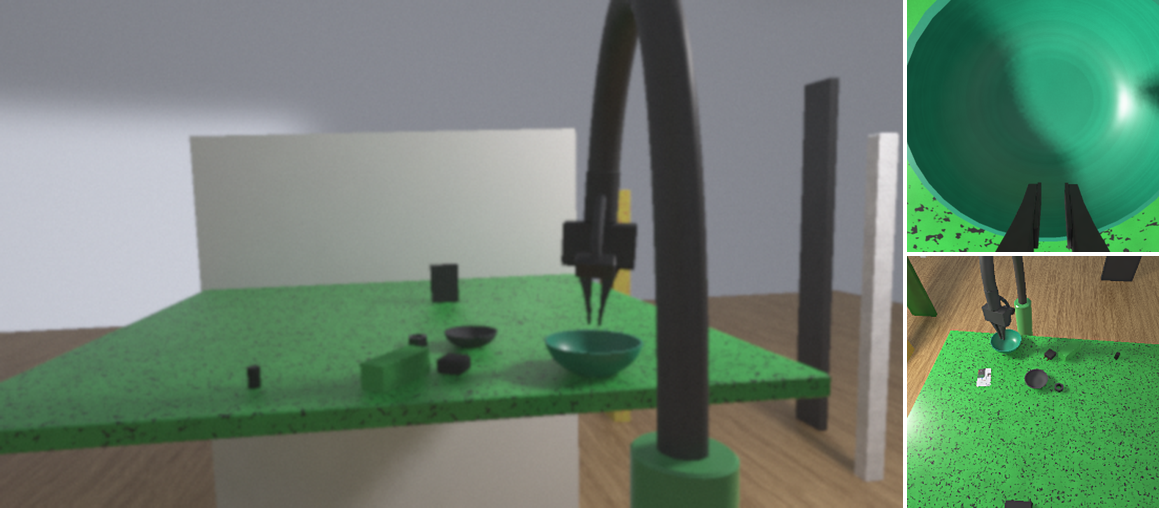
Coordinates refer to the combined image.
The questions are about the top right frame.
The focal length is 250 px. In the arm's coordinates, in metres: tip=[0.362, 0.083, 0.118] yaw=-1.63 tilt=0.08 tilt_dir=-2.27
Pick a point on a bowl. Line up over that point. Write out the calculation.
Bowl: at (1048, 106)
Spot straight below the gripper: (1047, 130)
Offset right in the picture: about 0.001 m
Offset up in the picture: about 0.015 m
Picture right, in the arm's axes = (cos(yaw), sin(yaw)) = (cos(-1.63), sin(-1.63)) = (-0.059, -0.998)
Picture up, in the arm's axes = (-sin(yaw), cos(yaw)) = (0.998, -0.059)
Move = offset right * picture right + offset up * picture up = 0.001 * (-0.059, -0.998) + 0.015 * (0.998, -0.059) = (0.015, -0.002) m
New position = tip + move = (0.362, 0.083) + (0.015, -0.002) = (0.377, 0.081) m
Distance to move = sqrt(0.015^2 + (-0.002)^2) = 0.015 m
Lined up already (within 0.02 m)? 0.015 < 0.02, so yes
